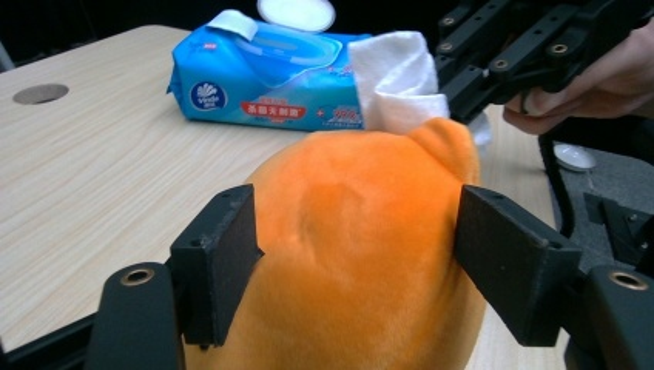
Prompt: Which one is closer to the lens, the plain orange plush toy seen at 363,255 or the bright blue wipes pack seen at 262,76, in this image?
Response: the plain orange plush toy

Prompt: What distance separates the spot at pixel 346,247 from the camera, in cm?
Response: approximately 8.8 cm

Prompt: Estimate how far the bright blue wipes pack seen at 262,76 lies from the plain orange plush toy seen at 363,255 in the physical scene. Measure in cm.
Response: approximately 24.9 cm

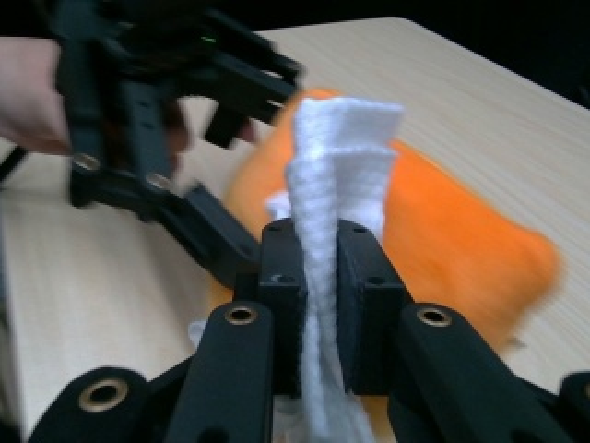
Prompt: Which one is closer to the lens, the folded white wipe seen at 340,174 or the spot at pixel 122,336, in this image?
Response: the folded white wipe seen at 340,174

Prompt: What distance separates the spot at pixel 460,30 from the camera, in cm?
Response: approximately 150.3 cm

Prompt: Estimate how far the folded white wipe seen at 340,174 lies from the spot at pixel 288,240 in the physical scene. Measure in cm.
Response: approximately 2.5 cm

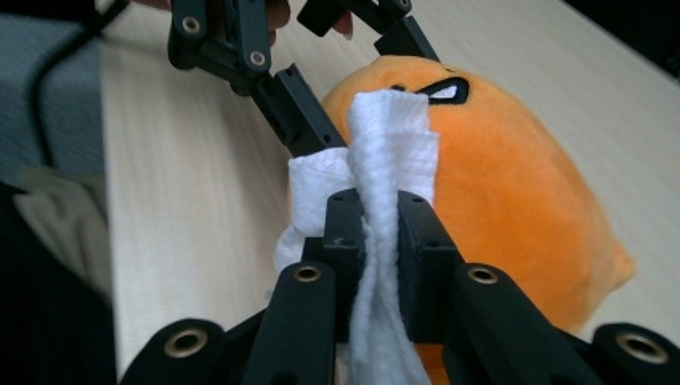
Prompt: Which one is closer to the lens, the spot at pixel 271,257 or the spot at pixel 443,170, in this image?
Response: the spot at pixel 443,170

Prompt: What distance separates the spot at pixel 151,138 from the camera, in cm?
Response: approximately 21.5 cm

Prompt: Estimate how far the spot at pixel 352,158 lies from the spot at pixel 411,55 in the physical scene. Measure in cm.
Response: approximately 10.2 cm

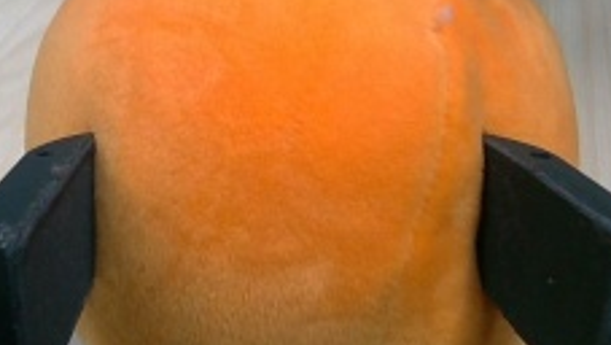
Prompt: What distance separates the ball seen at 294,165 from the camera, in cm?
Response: approximately 8.0 cm

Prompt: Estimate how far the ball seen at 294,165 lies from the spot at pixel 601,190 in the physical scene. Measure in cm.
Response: approximately 3.9 cm

